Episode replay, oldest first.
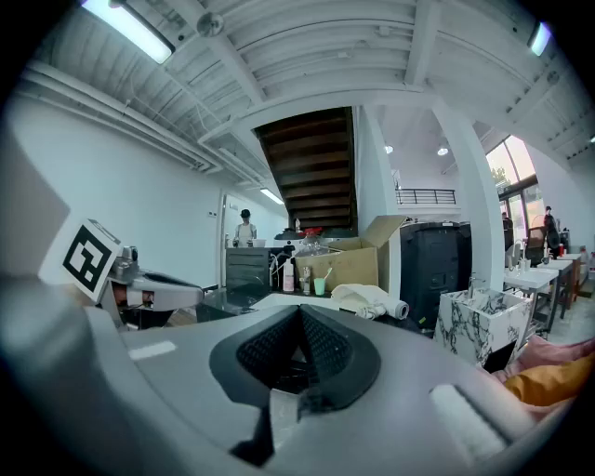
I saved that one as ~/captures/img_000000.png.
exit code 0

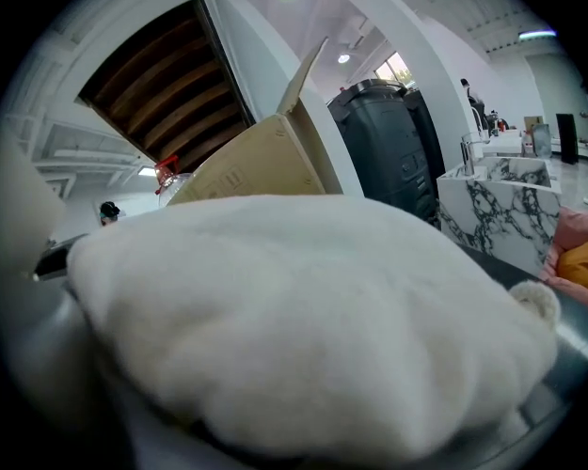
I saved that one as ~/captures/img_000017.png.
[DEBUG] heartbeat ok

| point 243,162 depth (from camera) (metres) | 0.3 |
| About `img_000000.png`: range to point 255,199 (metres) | 3.7 |
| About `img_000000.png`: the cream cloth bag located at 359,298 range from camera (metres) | 0.6 |
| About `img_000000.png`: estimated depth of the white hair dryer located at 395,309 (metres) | 0.4 |
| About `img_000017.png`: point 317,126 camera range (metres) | 0.5 |
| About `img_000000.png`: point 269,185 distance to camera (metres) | 3.2 |
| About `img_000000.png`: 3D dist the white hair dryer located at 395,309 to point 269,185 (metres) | 3.3 |
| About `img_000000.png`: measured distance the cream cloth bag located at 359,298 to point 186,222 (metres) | 2.7 |
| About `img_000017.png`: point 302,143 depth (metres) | 0.3 |
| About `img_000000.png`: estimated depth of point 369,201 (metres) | 1.6 |
